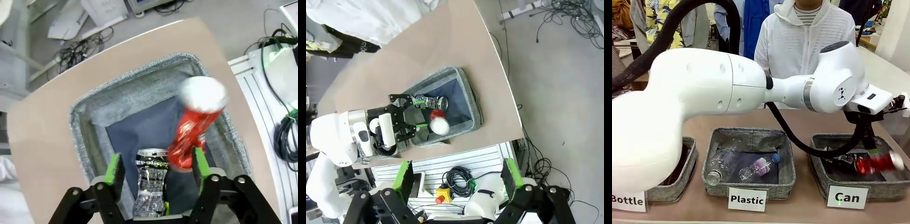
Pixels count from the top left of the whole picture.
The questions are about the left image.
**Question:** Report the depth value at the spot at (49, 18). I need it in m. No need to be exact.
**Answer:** The camera is 1.57 m from the spot at (49, 18).

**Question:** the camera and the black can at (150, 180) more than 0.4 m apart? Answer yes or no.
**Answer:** No

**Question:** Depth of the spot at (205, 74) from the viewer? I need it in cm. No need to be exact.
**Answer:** Approximately 22 cm.

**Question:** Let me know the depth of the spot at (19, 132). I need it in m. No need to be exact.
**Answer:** About 0.36 m from the camera.

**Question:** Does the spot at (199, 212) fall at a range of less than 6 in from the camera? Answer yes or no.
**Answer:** Yes

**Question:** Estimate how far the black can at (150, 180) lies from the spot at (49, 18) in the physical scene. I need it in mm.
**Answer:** Roughly 2194 mm in a straight line.

